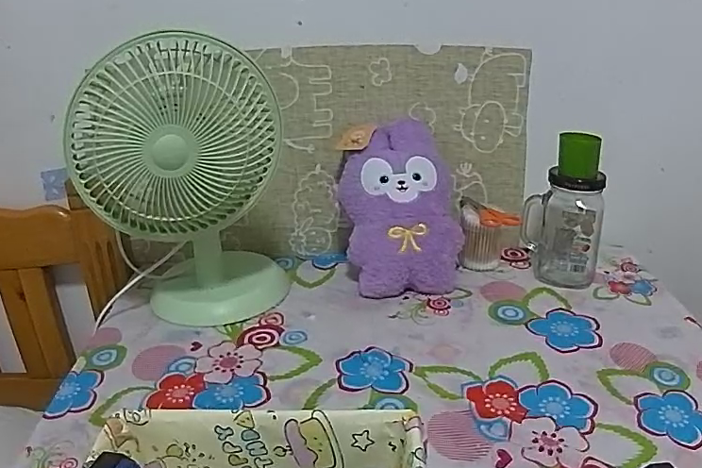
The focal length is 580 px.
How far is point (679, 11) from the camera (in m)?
0.693
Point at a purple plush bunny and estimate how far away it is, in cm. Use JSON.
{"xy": [401, 220], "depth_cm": 67.6}
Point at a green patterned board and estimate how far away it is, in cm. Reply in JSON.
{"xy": [423, 104], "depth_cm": 73.9}
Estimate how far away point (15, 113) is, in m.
0.674
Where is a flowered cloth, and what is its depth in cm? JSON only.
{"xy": [564, 388], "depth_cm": 52.4}
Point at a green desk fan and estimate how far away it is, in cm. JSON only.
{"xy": [177, 181], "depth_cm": 52.3}
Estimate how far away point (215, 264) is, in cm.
68.0
